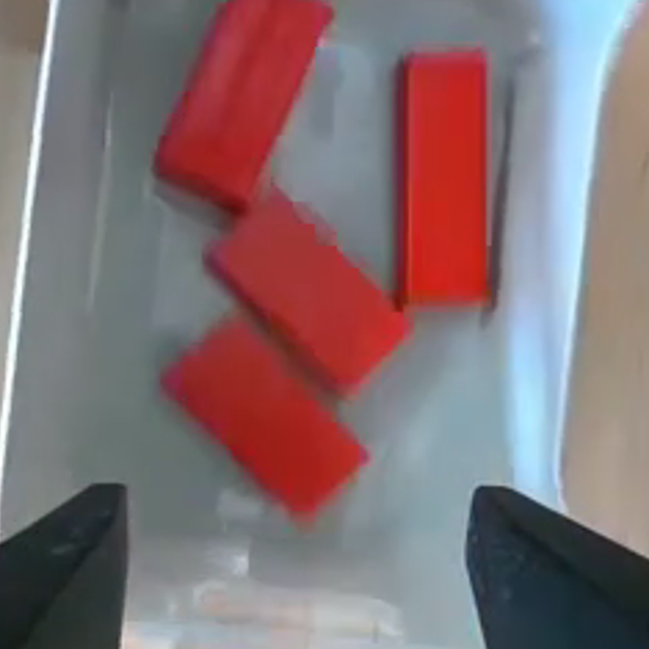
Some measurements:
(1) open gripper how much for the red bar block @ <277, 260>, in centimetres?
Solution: Around 2.9 cm across.
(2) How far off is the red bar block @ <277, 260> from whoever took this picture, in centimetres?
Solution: Looks like 26.1 cm.
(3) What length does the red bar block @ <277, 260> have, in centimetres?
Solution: It measures roughly 5.8 cm.
